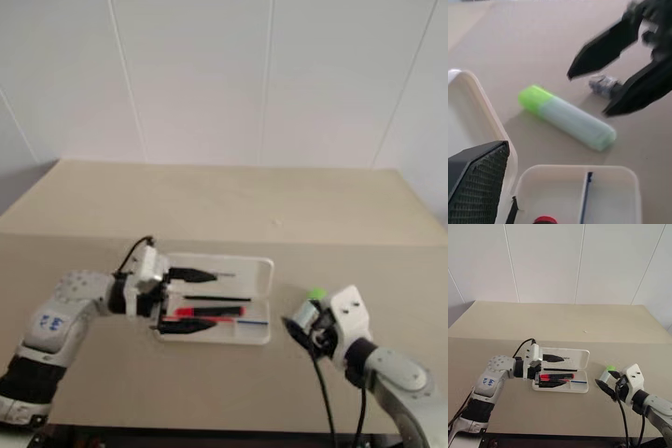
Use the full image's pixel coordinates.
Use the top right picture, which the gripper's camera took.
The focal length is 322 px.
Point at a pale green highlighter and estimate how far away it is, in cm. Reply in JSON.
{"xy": [567, 116], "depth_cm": 28.7}
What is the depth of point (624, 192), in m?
0.222
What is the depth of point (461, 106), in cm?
18.8
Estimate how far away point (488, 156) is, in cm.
8.7
